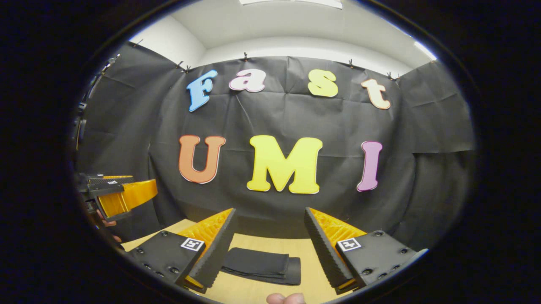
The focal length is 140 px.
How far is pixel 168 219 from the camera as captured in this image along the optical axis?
580mm

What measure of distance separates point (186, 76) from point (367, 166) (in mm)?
1335

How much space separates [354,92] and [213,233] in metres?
0.976

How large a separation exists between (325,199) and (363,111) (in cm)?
62.0

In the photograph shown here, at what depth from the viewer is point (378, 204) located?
0.588m

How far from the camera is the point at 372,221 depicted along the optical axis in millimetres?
584

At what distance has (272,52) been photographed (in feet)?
2.474

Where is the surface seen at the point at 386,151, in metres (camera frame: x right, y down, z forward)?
(0.696, -0.024, 0.600)

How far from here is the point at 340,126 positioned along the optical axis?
0.641 metres

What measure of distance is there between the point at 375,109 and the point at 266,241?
44.77 inches

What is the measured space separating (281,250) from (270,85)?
1.043 m

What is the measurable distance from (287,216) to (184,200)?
1.879ft

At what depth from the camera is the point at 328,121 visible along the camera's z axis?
0.648 m

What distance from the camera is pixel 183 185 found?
62.3cm

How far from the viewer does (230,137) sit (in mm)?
667

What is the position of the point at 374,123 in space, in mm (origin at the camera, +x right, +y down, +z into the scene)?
(617, -218, 624)

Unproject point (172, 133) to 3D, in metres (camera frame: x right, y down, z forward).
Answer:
(-0.584, -0.145, 0.630)

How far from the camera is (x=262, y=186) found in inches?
24.27
